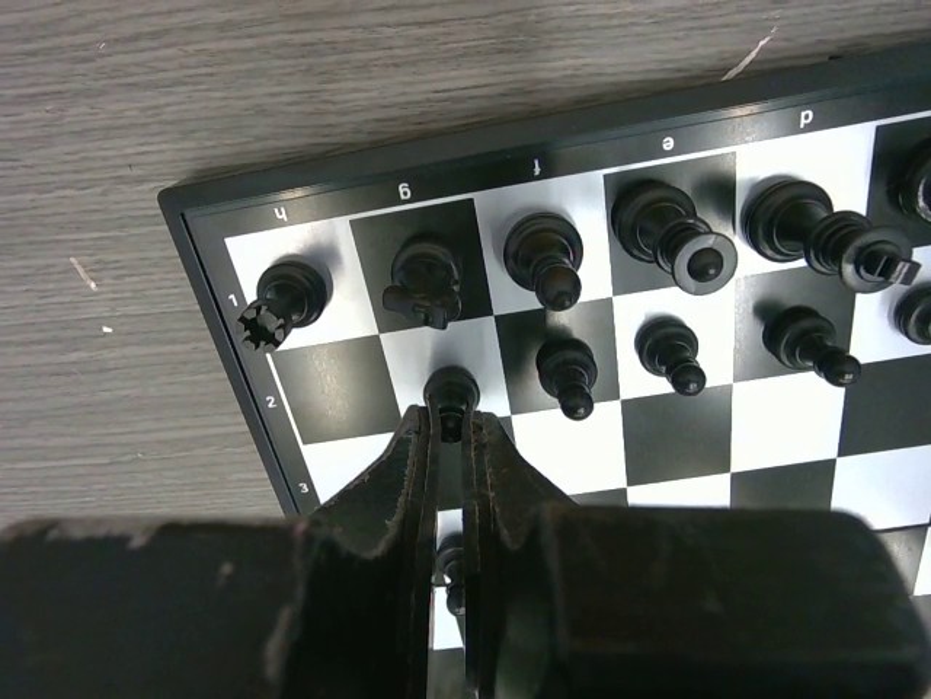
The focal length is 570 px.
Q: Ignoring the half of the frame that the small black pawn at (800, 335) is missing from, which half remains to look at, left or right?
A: Right.
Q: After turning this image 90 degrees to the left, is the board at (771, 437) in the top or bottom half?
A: Top.
